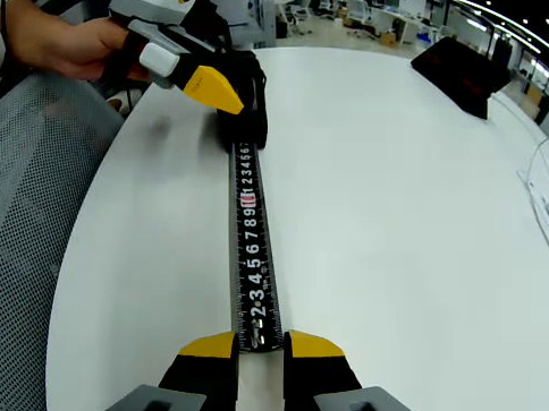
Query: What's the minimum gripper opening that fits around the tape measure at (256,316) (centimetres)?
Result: 2.3
